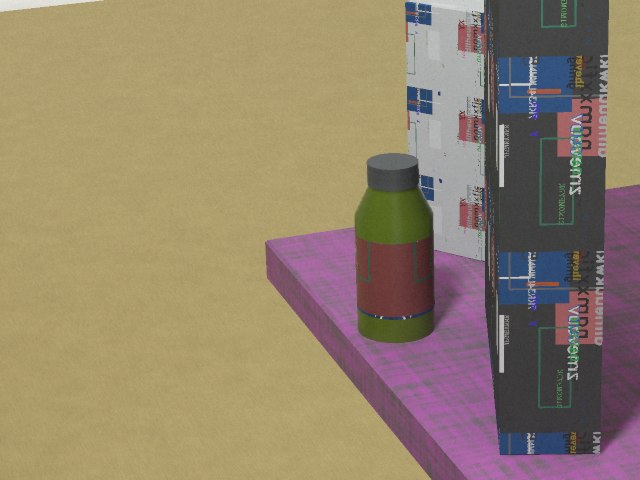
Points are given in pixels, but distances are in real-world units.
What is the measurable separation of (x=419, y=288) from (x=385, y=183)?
6.7 cm

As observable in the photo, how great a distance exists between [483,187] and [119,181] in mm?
2755

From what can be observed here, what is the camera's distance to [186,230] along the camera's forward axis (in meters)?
3.647

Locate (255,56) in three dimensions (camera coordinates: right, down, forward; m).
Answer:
(-0.160, -0.456, 4.767)

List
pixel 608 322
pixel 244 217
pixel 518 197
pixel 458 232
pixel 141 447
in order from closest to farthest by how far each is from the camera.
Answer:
pixel 518 197
pixel 608 322
pixel 458 232
pixel 141 447
pixel 244 217

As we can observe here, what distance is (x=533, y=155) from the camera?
36.57 inches

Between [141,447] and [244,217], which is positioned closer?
[141,447]

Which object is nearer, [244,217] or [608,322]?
[608,322]

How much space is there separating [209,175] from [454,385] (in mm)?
2894

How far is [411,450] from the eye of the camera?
1.052 m

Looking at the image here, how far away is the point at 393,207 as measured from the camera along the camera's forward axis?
109.9cm

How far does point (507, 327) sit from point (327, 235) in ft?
1.131

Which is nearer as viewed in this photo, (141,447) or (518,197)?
(518,197)

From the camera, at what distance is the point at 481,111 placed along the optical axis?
1.201 meters

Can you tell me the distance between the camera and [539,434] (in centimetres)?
98.3

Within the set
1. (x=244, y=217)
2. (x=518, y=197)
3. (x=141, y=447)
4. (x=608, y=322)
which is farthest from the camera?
(x=244, y=217)

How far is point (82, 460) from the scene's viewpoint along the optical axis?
2.784 metres

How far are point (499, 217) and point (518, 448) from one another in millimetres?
128

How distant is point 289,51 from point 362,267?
371.5 cm

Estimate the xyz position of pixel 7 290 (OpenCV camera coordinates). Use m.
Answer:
(-0.554, 0.090, 3.398)

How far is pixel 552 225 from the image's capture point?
94.2 centimetres

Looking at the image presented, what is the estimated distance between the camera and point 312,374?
302.9cm

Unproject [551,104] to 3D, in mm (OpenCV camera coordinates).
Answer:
(111, -65, 919)
